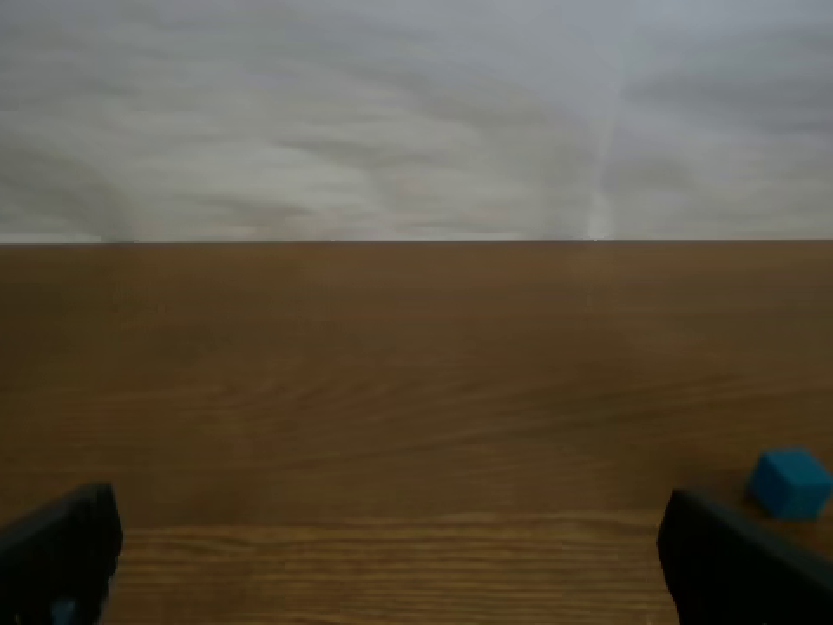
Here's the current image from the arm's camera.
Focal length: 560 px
claw tip to the blue cube at <790, 480> distance (mm) = 309
